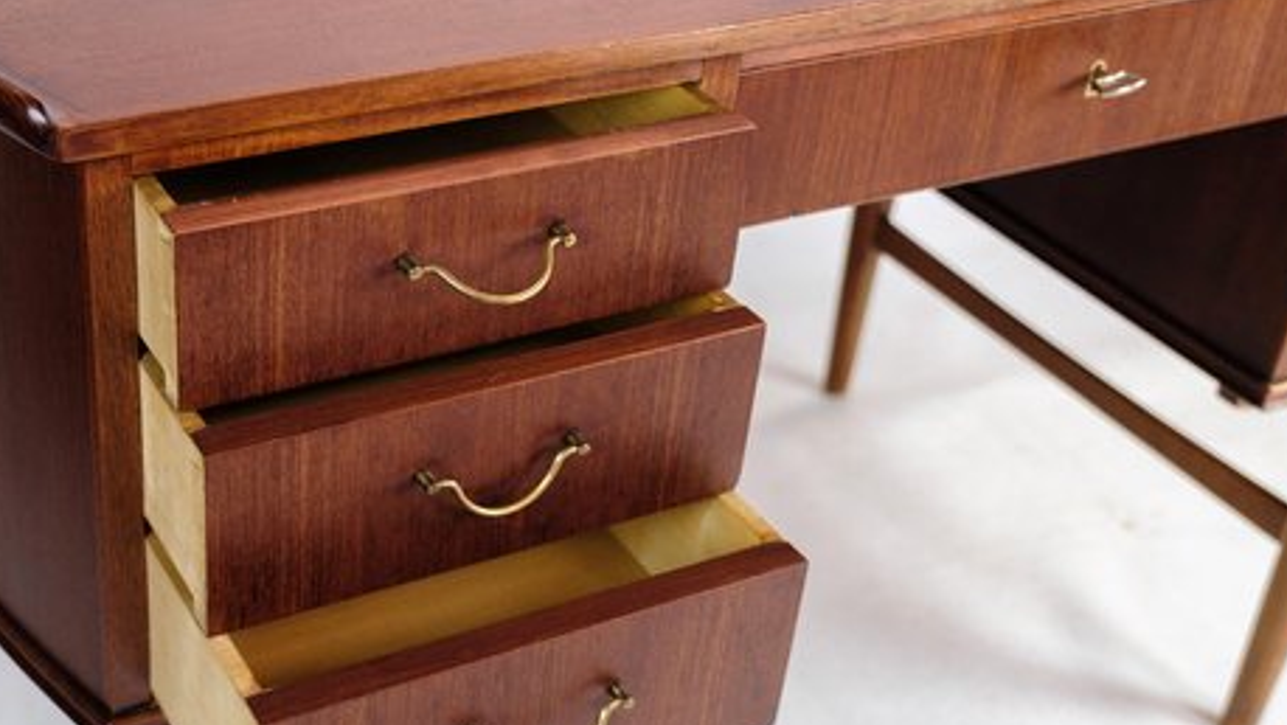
### I'd like the distance from the camera to the brass hardware at (495, 299). Reply in plain English.
The photo places the brass hardware at (495, 299) at a depth of 1.60 m.

### what is distance of the open drawer at (476, 687) to the camera
Reply in plain English.
Along the camera's viewing axis, the open drawer at (476, 687) is 1.62 m out.

### What distance is there between the surface at (1220, 622) and the brass hardware at (495, 299)? Reply in plain English.
As the crow flies, the surface at (1220, 622) to the brass hardware at (495, 299) is 0.97 m.

### Of the two, the top open drawer at (434, 240) and the tapered wooden leg at (855, 290), which is closest to the camera? Reply in plain English.
In this photo, of the top open drawer at (434, 240) and the tapered wooden leg at (855, 290), the one closer to the camera is the top open drawer.

### By how much does the camera's distance to the surface at (1004, 614) exceed its distance to the middle open drawer at (448, 459)? Reply in plain English.
The additional distance from the camera to the surface at (1004, 614), beyond the middle open drawer at (448, 459), is 0.73 m.

